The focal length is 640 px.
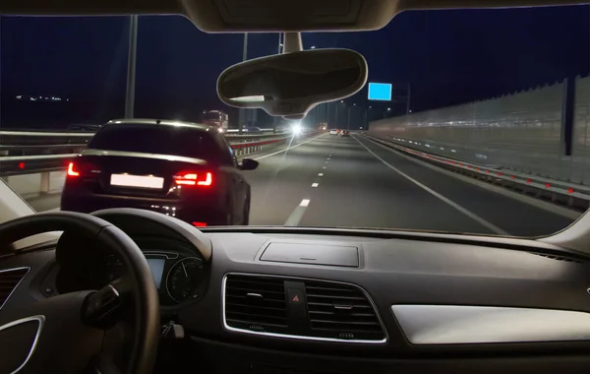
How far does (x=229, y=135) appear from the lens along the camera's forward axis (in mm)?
28109

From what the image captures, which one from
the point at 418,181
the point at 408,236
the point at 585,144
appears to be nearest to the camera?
the point at 408,236

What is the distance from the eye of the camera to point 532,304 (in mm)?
3033

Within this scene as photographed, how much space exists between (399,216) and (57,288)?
30.5 ft

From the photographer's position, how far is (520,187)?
16.4 metres

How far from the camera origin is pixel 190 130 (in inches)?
271

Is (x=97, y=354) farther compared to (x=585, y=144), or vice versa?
(x=585, y=144)

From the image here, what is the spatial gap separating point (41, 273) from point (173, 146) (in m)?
4.11

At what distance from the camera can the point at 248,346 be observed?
2.84 meters

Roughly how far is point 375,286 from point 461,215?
31.2 ft

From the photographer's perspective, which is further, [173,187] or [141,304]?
[173,187]

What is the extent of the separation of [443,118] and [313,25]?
34.0 meters

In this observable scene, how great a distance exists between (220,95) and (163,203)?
3386 mm

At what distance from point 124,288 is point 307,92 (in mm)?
1361

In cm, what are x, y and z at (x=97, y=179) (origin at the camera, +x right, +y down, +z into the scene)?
(-200, -7, 653)

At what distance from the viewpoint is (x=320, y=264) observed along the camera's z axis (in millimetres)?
3217

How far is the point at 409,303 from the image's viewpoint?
9.75 ft

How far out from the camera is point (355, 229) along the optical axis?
416 cm

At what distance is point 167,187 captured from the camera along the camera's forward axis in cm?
653

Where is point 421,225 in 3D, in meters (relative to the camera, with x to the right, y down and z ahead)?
(2.03, 0.62, 10.36)

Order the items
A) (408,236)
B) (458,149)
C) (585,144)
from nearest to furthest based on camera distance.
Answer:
1. (408,236)
2. (585,144)
3. (458,149)

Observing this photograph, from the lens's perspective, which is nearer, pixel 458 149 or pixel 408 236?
pixel 408 236

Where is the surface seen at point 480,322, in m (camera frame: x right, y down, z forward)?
(0.83, 0.61, 2.90)
